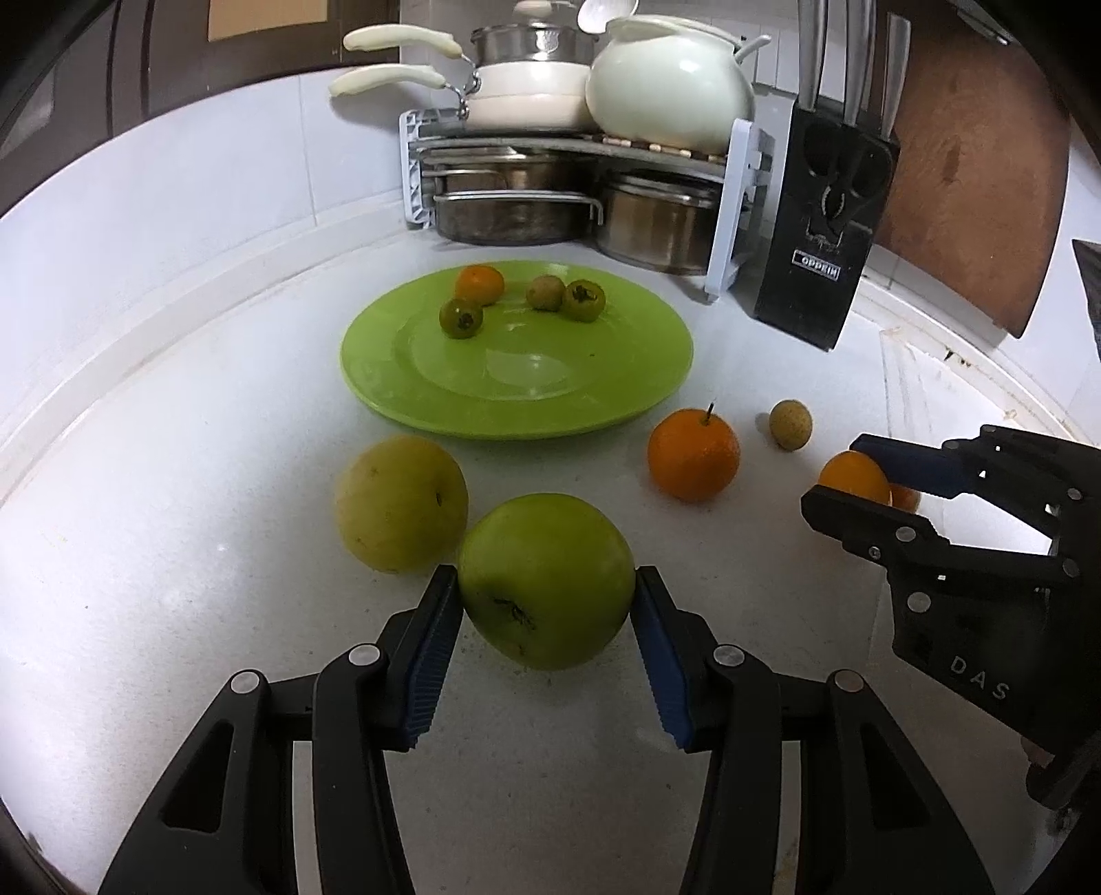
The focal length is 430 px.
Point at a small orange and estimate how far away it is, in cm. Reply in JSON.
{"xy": [693, 455], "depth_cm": 16.4}
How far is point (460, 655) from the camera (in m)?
0.133
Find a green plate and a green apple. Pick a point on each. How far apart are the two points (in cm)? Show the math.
Green plate: at (537, 374), depth ≈ 23.8 cm
Green apple: at (544, 570), depth ≈ 9.5 cm
Gap across the image ≈ 7.7 cm
Depth gap = 23.8 - 9.5 = 14.3 cm
Distance = sqrt(gap across the image^2 + depth gap^2) = sqrt(7.7^2 + 14.3^2) = 16.2 cm
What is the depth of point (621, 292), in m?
0.298
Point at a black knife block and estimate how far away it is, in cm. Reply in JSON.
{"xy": [819, 246], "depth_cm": 25.6}
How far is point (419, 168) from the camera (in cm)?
41.6
